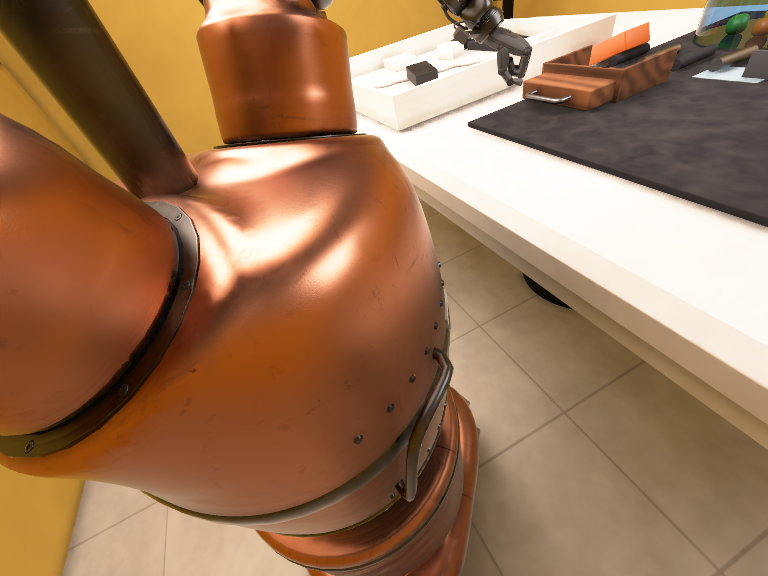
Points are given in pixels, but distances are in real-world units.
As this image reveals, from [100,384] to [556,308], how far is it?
1342 mm

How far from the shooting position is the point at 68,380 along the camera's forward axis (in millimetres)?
136

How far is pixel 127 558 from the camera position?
92.9 cm

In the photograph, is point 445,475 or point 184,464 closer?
point 184,464

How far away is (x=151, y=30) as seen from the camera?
1952mm

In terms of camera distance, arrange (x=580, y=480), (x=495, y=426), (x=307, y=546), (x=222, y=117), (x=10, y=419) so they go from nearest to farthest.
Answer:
(x=10, y=419)
(x=222, y=117)
(x=307, y=546)
(x=580, y=480)
(x=495, y=426)

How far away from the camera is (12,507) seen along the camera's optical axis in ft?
2.937

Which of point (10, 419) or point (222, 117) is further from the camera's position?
point (222, 117)

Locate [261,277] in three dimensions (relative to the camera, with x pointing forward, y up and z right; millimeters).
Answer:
(169, 5, -64)

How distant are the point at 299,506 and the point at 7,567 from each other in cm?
120.2

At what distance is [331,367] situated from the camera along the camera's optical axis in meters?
0.190

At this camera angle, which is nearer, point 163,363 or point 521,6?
point 163,363

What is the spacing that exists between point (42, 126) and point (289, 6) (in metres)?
2.612

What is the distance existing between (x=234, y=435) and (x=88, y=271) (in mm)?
107

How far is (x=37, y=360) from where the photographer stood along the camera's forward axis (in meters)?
0.125

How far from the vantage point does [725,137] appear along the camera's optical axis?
53.2cm

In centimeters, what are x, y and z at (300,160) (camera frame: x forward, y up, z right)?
(25.3, 10.0, -6.6)

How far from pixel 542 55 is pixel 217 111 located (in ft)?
3.468

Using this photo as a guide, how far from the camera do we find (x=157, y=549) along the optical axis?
0.929 metres

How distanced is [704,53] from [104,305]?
48.28 inches

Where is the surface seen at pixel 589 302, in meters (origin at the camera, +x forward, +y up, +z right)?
(0.371, -0.017, 0.236)

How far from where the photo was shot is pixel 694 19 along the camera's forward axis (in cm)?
109.9

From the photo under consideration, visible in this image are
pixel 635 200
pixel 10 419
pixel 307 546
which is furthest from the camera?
pixel 635 200
